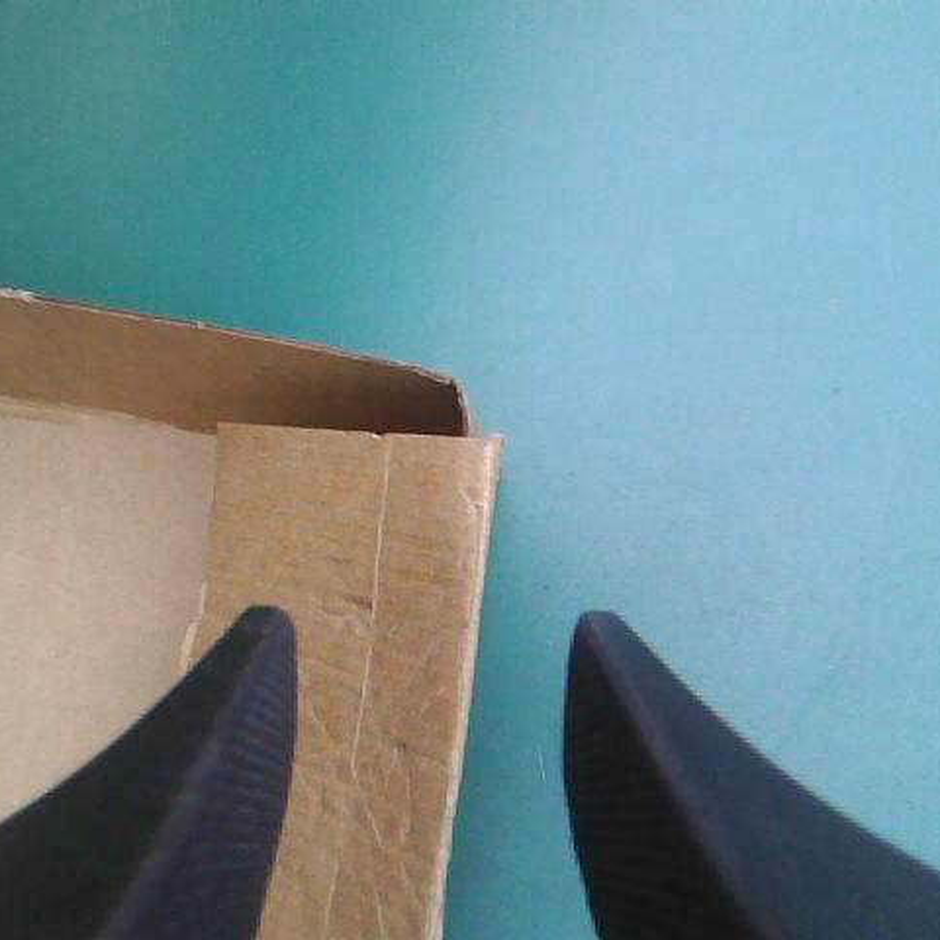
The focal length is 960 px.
Q1. fingertips to the box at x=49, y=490 under 30 cm?
A. No
B. Yes
A1. B

